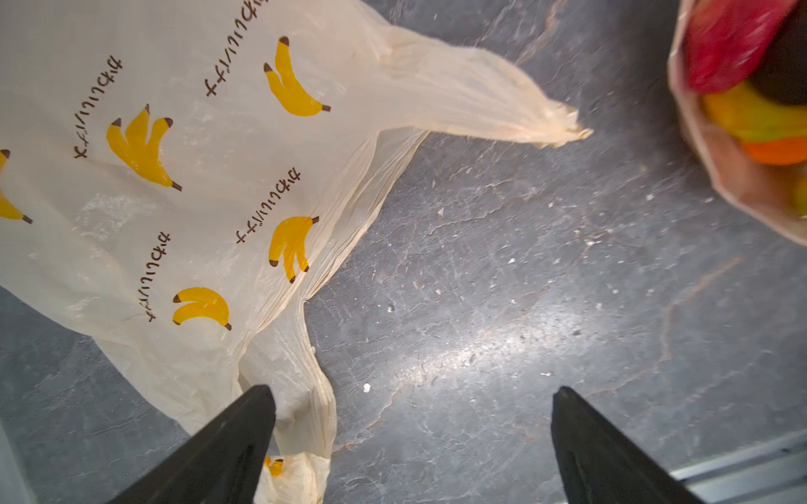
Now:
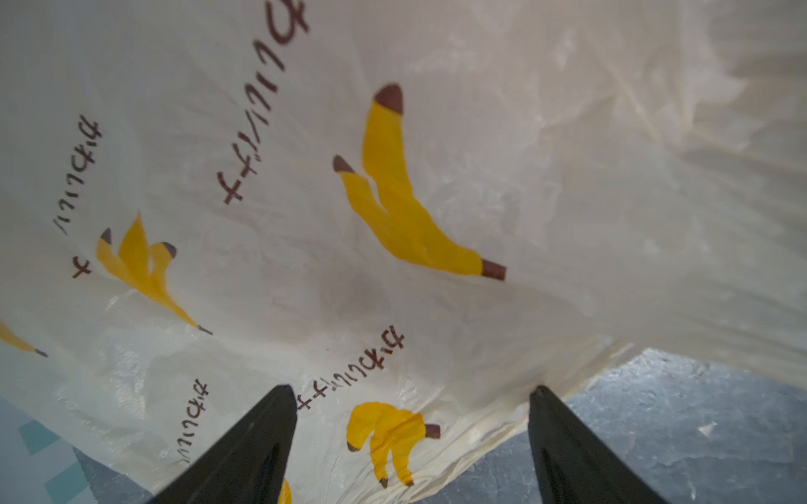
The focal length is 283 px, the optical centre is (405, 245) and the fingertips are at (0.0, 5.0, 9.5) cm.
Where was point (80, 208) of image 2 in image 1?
[98, 107]
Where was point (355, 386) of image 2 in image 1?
[274, 209]
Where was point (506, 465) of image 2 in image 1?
[362, 257]
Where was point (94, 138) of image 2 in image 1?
[117, 68]
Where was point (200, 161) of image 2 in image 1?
[195, 73]
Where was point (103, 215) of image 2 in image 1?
[116, 110]
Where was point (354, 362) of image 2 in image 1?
[273, 189]
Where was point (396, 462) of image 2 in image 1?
[299, 258]
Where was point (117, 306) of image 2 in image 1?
[106, 177]
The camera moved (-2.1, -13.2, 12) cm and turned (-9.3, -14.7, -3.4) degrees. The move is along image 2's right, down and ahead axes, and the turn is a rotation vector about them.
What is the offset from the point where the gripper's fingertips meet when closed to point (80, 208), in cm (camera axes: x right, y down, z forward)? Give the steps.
In image 1: (98, 107)
Lens distortion: small, but non-square pixels can throw off triangulation
Depth by eye ≈ 12.3 cm
Right of the camera = (x - centre x) * depth / focal length = (80 - 405) * 12.3 / 283 = -14.1 cm
Down from the camera = (y - centre y) * depth / focal length = (208 - 245) * 12.3 / 283 = -1.6 cm
Offset = (right, down, depth) - fingertips = (-14.1, -1.6, 12.3) - (0.0, 5.0, 9.5) = (-14.1, -6.6, 2.8) cm
Between the fingers? no
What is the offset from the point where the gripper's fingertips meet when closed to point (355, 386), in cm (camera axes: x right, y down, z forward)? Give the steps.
In image 1: (274, 209)
Lens distortion: small
Corrected for the turn = (274, 209) rotated by (9.3, 14.7, 3.4) degrees = (355, 160)
Shift in y = 160 - 386 = -226 px
Pixels from centre = 160 - 245 = -85 px
Depth = (focal length * move down - pixels from centre * move ahead) / shift = (283 * (-13.2) - (-85) * 12) / (-226) = (-3735.6 - (-1020)) / (-226) = -2715.6 / (-226) = 12.0 cm
Right of the camera ≈ -2.1 cm
Down from the camera ≈ 5.6 cm
Offset = (right, down, depth) - fingertips = (-2.1, 5.6, 12.0) - (0.0, 5.0, 9.5) = (-2.1, 0.6, 2.5) cm
Between the fingers? no
